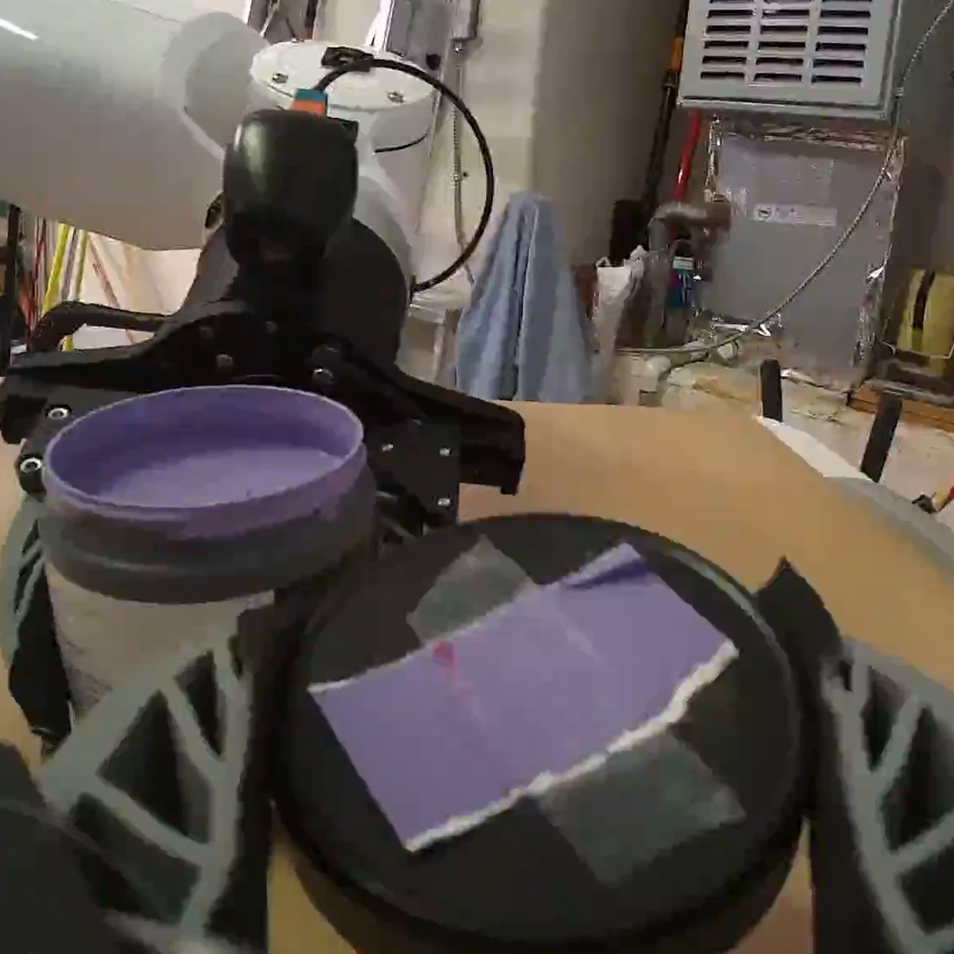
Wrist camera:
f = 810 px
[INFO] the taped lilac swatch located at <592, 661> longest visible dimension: 48 mm
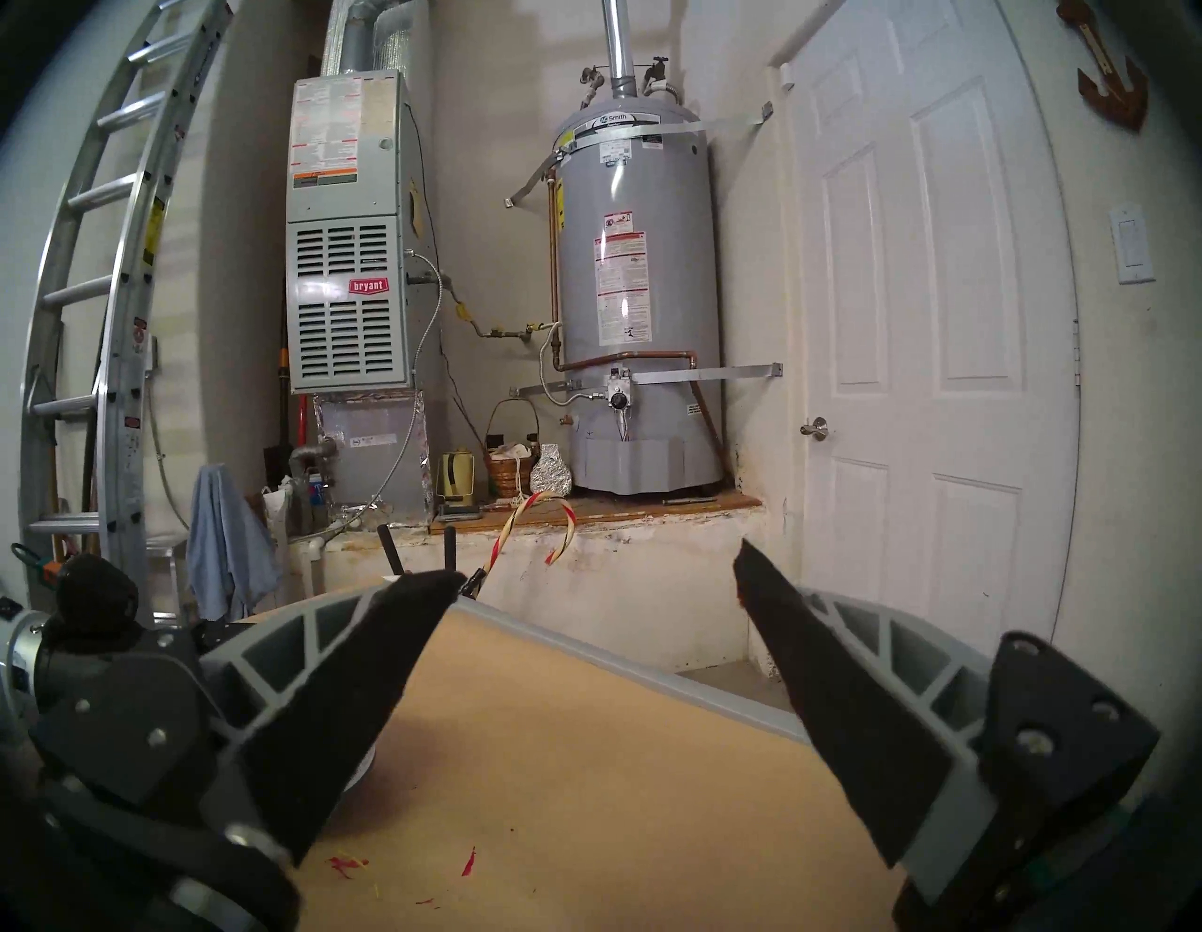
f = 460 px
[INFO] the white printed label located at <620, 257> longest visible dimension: 383 mm
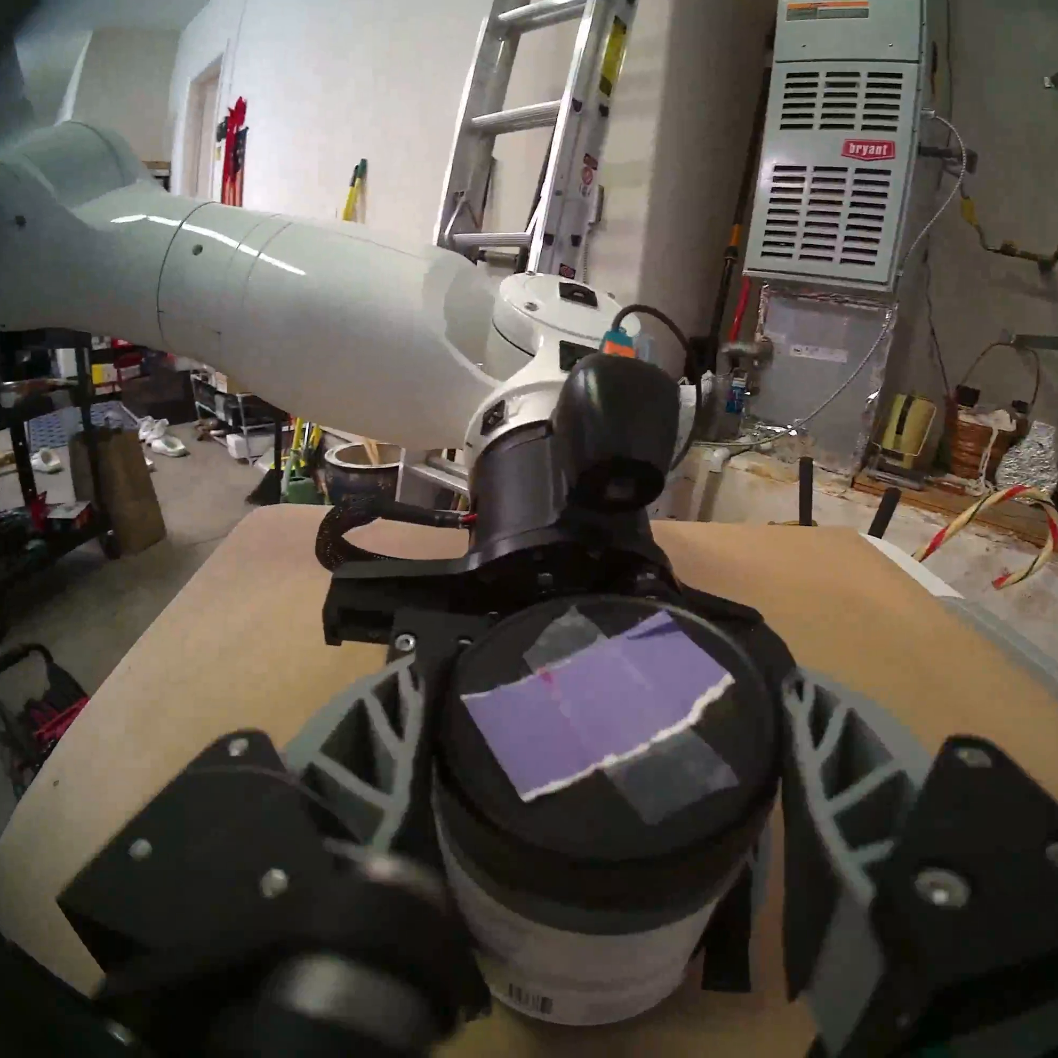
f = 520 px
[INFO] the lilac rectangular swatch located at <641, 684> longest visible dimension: 45 mm
